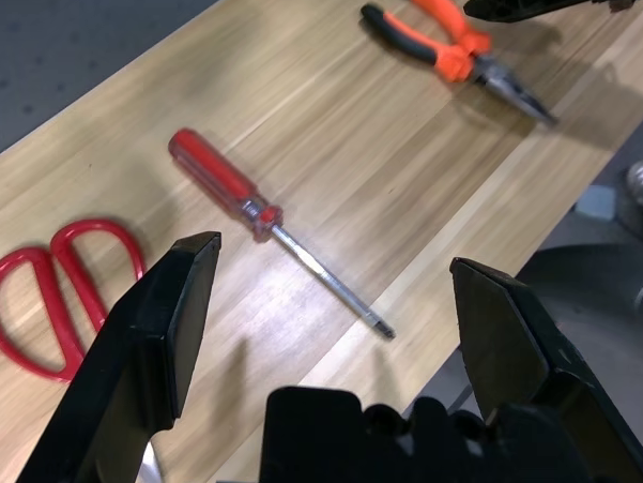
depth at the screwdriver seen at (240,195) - 0.258 metres.
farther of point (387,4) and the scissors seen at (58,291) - Point (387,4).
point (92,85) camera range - 0.277 metres.
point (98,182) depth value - 0.273 metres.
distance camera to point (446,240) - 0.260 metres.
